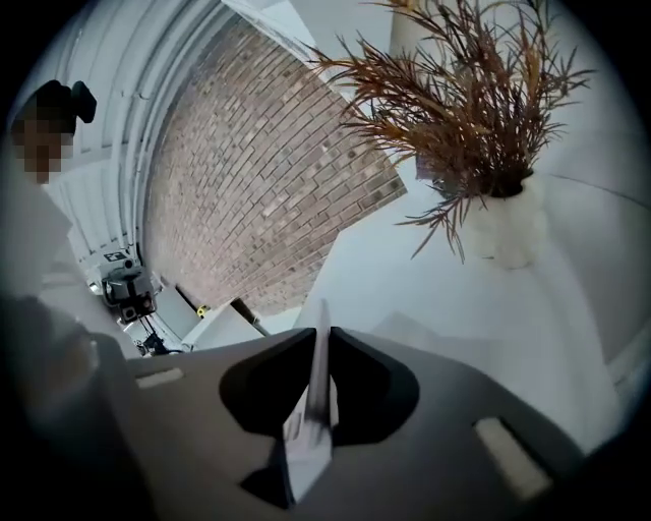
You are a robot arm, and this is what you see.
Need depth of pixel (211, 345) from the camera.
1081 mm

For this image, determine the depth of pixel (243, 236).
1070 mm

Pixel (453, 300) is less than 100 mm from camera, true?
No

Pixel (304, 162): more than 1000 mm from the lens or not?
No

Which is further off, pixel (199, 217) or pixel (255, 123)?
Pixel (199, 217)

Between pixel (304, 162) and pixel (211, 345), how far is it?
1630 mm

How far does pixel (305, 149) lie from the point of view of this shot?
697 mm

